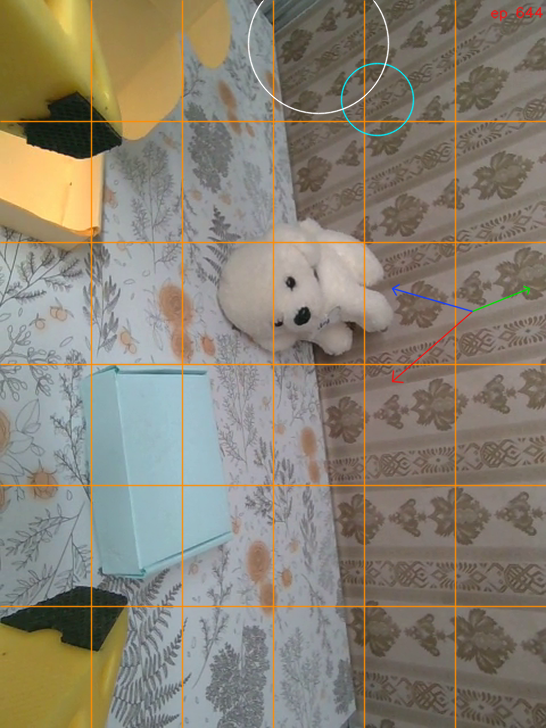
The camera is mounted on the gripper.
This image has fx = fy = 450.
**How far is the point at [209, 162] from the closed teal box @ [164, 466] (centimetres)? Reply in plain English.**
39.6 cm

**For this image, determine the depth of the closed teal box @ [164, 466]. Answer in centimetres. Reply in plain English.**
34.3 cm, roughly.

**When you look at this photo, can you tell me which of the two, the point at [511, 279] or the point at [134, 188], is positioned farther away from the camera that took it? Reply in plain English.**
The point at [511, 279] is the more distant one.

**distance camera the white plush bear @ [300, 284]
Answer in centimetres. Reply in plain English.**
I'd estimate 47.9 cm.

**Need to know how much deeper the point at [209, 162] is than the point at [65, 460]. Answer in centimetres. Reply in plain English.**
It's 23.0 cm deeper.

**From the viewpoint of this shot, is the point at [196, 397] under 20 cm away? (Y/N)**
N

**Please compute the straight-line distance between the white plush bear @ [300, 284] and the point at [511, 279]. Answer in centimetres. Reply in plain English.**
Approximately 28.3 cm.

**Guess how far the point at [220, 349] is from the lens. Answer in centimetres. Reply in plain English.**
I'd say 49.6 cm.

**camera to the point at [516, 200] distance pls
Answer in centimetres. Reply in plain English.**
I'd estimate 56.6 cm.

